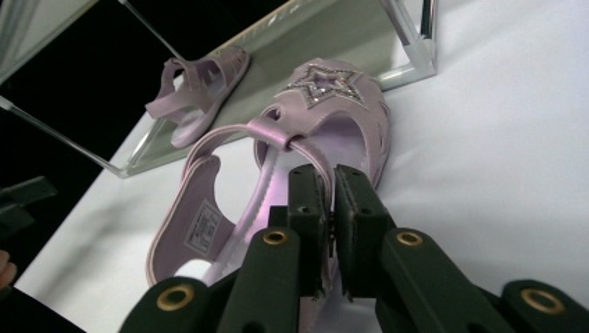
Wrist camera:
Which one is farther, camera-wise: the spot at pixel x=435, y=40 or the spot at pixel x=68, y=199?
(A) the spot at pixel x=435, y=40 (B) the spot at pixel x=68, y=199
B

What distance separates the spot at pixel x=321, y=197 from the camera?
(A) 8.5 centimeters (B) 5.3 centimeters (C) 13.4 centimeters
A

Tell me the distance from the viewpoint to the spot at pixel x=164, y=121.
(A) 110.1 centimeters (B) 226.9 centimeters (C) 467.8 centimeters (D) 53.4 centimeters
D

What distance separates the spot at pixel x=200, y=83 from the spot at pixel x=164, y=121?
(A) 11.2 centimeters (B) 41.4 centimeters (C) 21.6 centimeters (D) 5.8 centimeters
C

Which one's nearer, the spot at pixel x=431, y=28 or the spot at pixel x=484, y=132?
(A) the spot at pixel x=431, y=28 (B) the spot at pixel x=484, y=132
B

Compute the depth of the spot at pixel x=200, y=83 in camera coordinates.
(A) 35.5 centimeters (B) 67.0 centimeters
A

